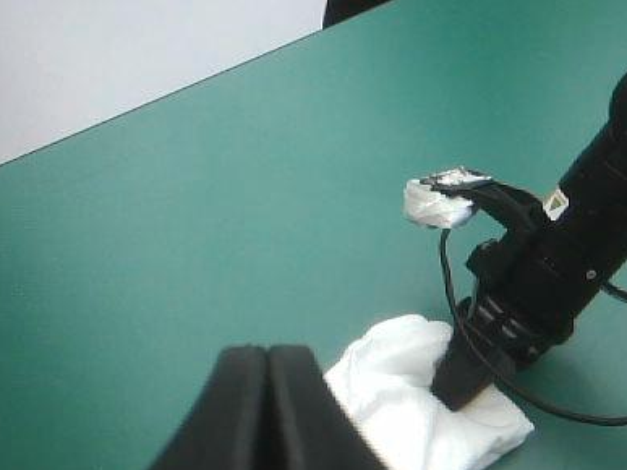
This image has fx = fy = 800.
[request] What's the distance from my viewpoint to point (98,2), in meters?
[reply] Looks like 1.867 meters.
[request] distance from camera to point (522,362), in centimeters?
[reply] The depth is 50.9 centimeters.
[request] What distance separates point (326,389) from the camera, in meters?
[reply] Point (326,389) sits about 0.101 meters away.
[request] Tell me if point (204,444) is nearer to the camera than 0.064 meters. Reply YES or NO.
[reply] NO
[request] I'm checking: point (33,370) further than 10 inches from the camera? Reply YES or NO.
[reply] YES
